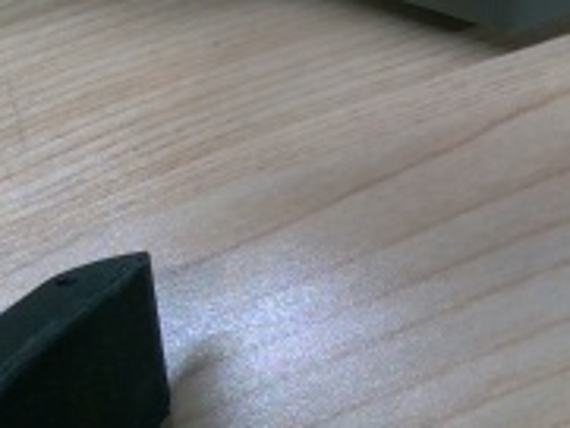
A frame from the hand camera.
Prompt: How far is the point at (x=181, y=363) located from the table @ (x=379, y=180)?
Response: 43 millimetres

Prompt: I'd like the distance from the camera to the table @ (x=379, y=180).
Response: 116 millimetres

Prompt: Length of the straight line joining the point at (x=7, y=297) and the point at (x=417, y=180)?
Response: 68 millimetres

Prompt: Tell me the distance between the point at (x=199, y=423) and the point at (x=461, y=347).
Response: 39 millimetres

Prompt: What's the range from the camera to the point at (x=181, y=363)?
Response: 105 millimetres

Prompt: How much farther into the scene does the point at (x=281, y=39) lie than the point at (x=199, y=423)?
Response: 37 millimetres

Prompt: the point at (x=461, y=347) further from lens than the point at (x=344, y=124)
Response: Nope

